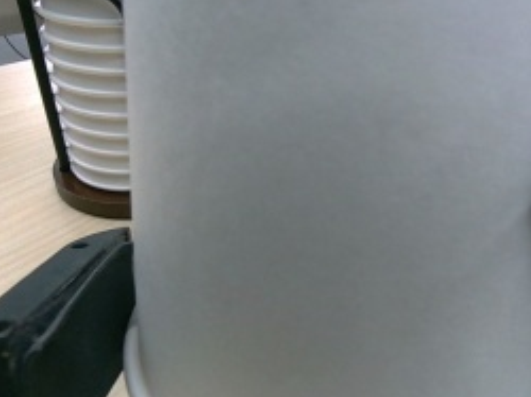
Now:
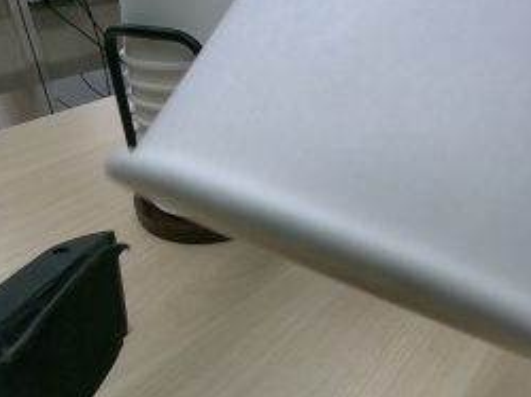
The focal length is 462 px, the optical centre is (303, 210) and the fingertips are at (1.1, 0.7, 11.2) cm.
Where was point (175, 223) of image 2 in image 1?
[102, 198]
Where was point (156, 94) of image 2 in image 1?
[75, 53]
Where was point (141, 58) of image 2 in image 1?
[58, 11]
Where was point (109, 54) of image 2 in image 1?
[21, 3]
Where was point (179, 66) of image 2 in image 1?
[101, 23]
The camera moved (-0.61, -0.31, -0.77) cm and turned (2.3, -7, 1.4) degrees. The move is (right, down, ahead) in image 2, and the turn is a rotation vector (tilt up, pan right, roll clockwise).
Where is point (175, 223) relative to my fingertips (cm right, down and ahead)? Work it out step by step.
In image 1: (102, 198)
Lens distortion: small
With the camera's turn undone = (102, 198) rotated by (-2.3, 7, -1.4) degrees = (166, 221)
Shift in x = 166 − 175 = -9 px, too small to triangulate
Depth ≈ 28.4 cm
Right of the camera = (x − centre x) × depth / focal length = (175 − 303) × 28.4 / 462 = -7.9 cm
Down from the camera = (y − centre y) × depth / focal length = (223 − 210) × 28.4 / 462 = 0.8 cm
From the fingertips = (right, down, depth) − fingertips = (-7.9, 0.8, 28.4) − (1.1, 0.7, 11.2) = (-9.0, 0.1, 17.2) cm
Is that point where the fingertips would close? no
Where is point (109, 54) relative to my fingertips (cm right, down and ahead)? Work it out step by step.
In image 1: (21, 3)
Lens distortion: small, but the parallax is too slight for a reliable depth
Depth ≈ 25.2 cm
Right of the camera = (x − centre x) × depth / focal length = (109 − 303) × 25.2 / 462 = -10.6 cm
Down from the camera = (y − centre y) × depth / focal length = (54 − 210) × 25.2 / 462 = -8.5 cm
From the fingertips = (right, down, depth) − fingertips = (-10.6, -8.5, 25.2) − (1.1, 0.7, 11.2) = (-11.7, -9.2, 14.0) cm
Is that point where the fingertips would close? no
